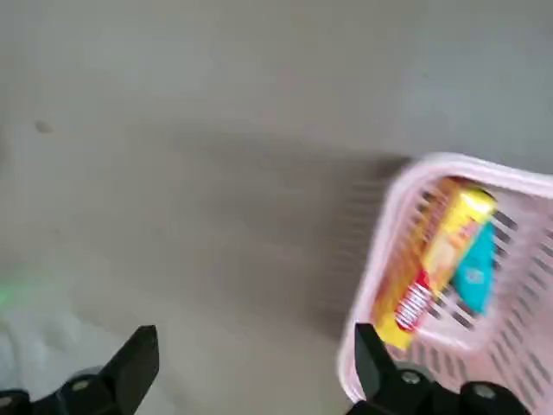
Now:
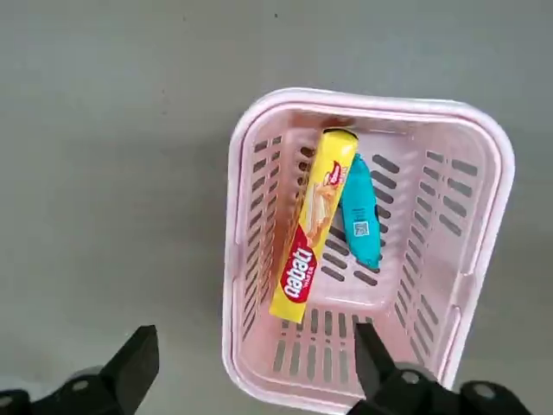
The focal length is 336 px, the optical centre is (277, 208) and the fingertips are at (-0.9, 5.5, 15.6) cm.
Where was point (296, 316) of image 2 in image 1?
[400, 343]
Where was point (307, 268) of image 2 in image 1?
[422, 303]
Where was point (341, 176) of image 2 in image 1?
[473, 231]
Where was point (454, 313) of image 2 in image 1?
out of view
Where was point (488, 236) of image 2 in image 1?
out of view
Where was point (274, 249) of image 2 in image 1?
[390, 279]
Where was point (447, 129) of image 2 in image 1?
out of view
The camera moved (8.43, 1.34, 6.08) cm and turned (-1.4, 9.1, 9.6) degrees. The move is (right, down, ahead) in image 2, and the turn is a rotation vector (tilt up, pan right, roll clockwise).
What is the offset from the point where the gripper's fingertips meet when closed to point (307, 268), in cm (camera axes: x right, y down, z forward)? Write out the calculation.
In image 1: (422, 303)
Lens distortion: small
With the camera's turn undone = (422, 303) rotated by (1.4, -9.1, -9.6) degrees = (374, 270)
Parallax in x = 374 - 307 = 67 px
Pixels from centre = 374 - 277 = 97 px
Depth = (focal length · move right - pixels from centre · move ahead) / parallax = (336 · 8.43 - 97 · 6.08) / 67 = (2832.48 - 589.76) / 67 = 2242.72 / 67 = 33.5 cm
Right of the camera = (x - centre x) · depth / focal length = (307 - 277) · 33.5 / 336 = 3.0 cm
Down from the camera = (y - centre y) · depth / focal length = (268 - 208) · 33.5 / 336 = 6.0 cm
From the fingertips = (right, down, depth) - fingertips = (3.0, 6.0, 33.5) - (-0.9, 5.5, 15.6) = (3.9, 0.5, 17.9) cm
Would closing now pinch that exact spot? no
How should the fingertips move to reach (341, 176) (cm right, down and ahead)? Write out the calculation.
In image 1: (473, 231)
Lens distortion: small
With the camera's turn undone = (473, 231) rotated by (1.4, -9.1, -9.6) degrees = (408, 195)
Parallax in x = 408 - 341 = 67 px
Pixels from centre = 408 - 277 = 131 px
Depth = (focal length · move right - pixels from centre · move ahead) / parallax = (336 · 8.43 - 131 · 6.08) / 67 = (2832.48 - 796.48) / 67 = 2036 / 67 = 30.4 cm
Right of the camera = (x - centre x) · depth / focal length = (341 - 277) · 30.4 / 336 = 5.8 cm
Down from the camera = (y - centre y) · depth / focal length = (176 - 208) · 30.4 / 336 = -2.9 cm
From the fingertips = (right, down, depth) - fingertips = (5.8, -2.9, 30.4) - (-0.9, 5.5, 15.6) = (6.7, -8.4, 14.8) cm
Would closing now pinch that exact spot? no
